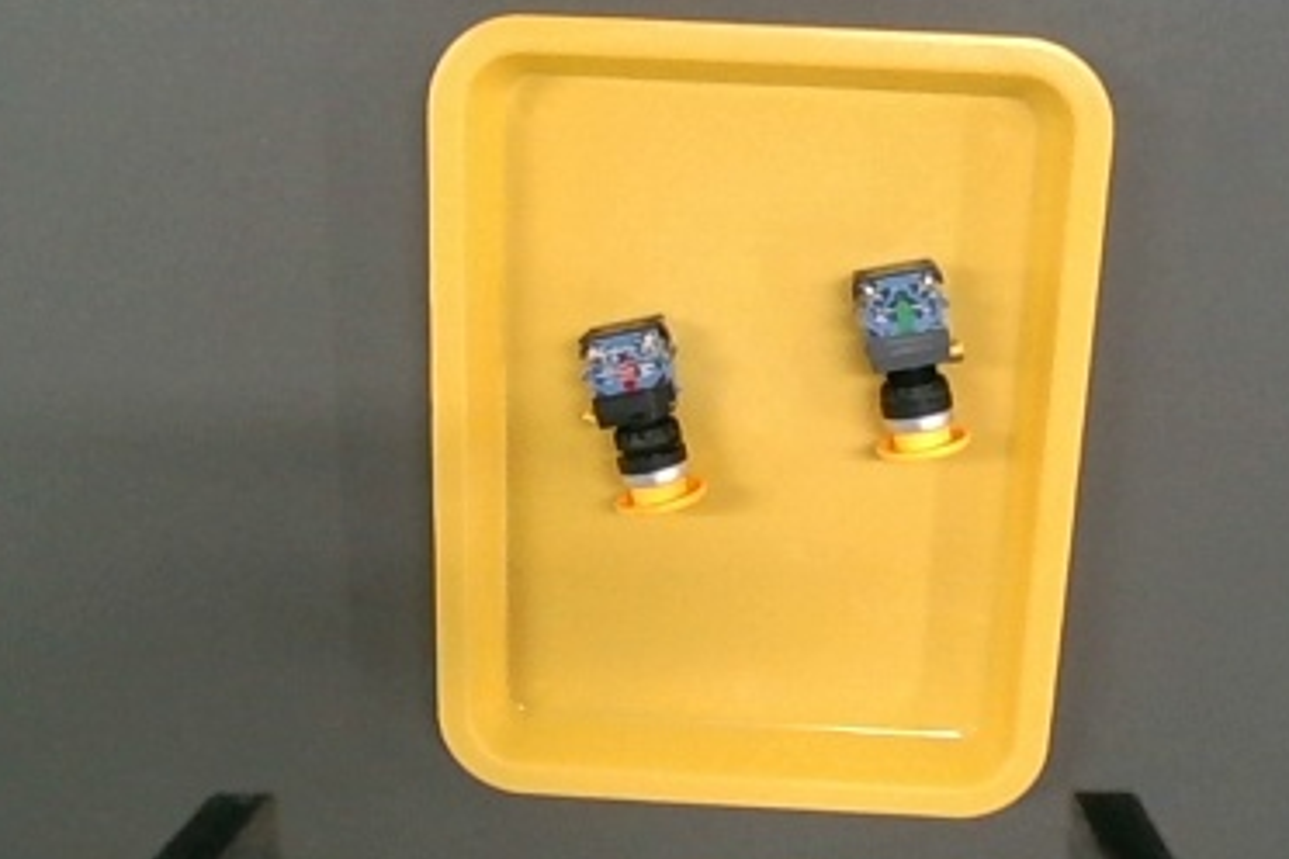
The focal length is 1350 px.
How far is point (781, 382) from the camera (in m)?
0.571
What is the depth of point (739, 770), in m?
0.597
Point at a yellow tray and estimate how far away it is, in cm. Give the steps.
Pixel: (833, 639)
Opposite edges: (738, 801), (775, 29)
Apparent span = √((775 - 738)² + (801 - 29)²) = 773 px
Physical span ≈ 33.2 cm
Distance from the camera = focal length × physical span / apparent span = 1350 × 33.2 / 773 = 58.0 cm
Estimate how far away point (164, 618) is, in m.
0.610
